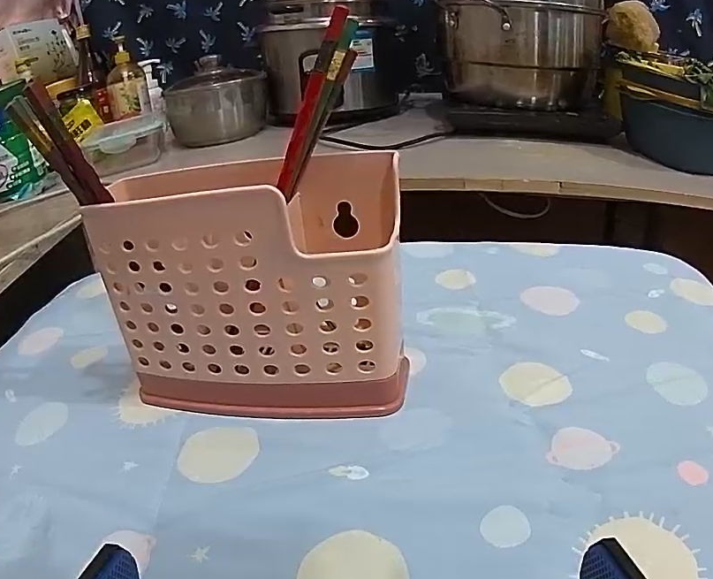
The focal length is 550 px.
Say which is nearer to the lens: the surface at column 325, row 331 or the surface at column 175, row 11. Answer in a sentence.
Of the surface at column 325, row 331 and the surface at column 175, row 11, nearest the camera position is the surface at column 325, row 331.

Please estimate how far the surface at column 325, row 331 lies from the surface at column 459, row 560. Use meters. Answer in a sentence.
Measured in 3D, the distance from the surface at column 325, row 331 to the surface at column 459, row 560 is 0.142 meters.

Need depth of the surface at column 305, row 38 from the camera. Use meters. Answer in a sentence.
The camera is separated from the surface at column 305, row 38 by 0.853 meters.

